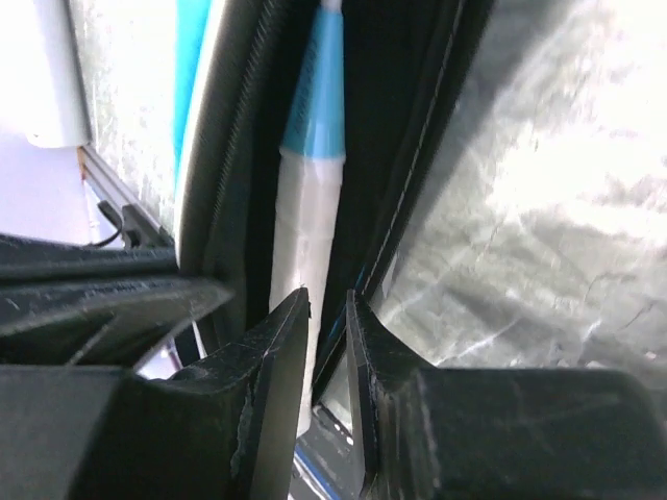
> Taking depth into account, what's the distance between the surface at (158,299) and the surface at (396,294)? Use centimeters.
9.8
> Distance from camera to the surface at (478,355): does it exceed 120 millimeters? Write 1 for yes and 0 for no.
1
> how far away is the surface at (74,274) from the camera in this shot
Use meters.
0.135
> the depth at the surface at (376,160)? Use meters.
0.170
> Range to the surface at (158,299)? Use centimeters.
13.9
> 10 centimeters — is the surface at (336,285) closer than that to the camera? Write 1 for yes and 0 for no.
0
